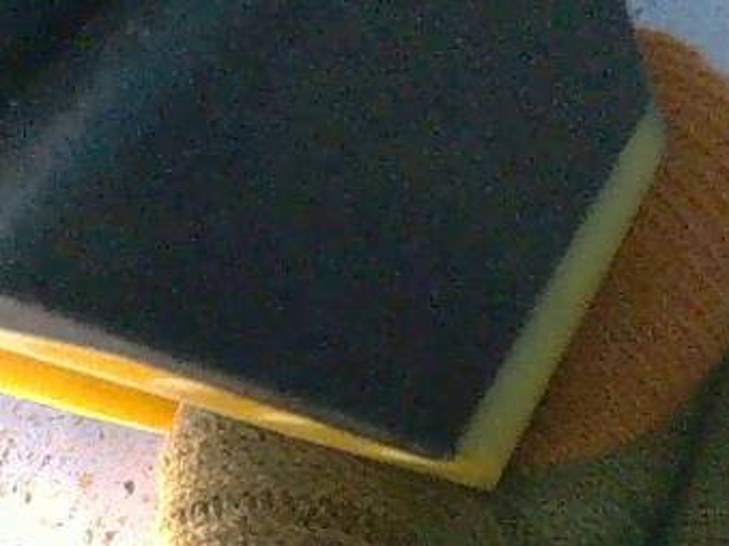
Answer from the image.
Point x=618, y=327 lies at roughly 3 in from the camera.
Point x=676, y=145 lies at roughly 4 in from the camera.
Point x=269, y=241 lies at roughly 2 in from the camera.
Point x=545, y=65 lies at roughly 3 in from the camera.
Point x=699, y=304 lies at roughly 4 in from the camera.
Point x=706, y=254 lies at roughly 4 in from the camera.
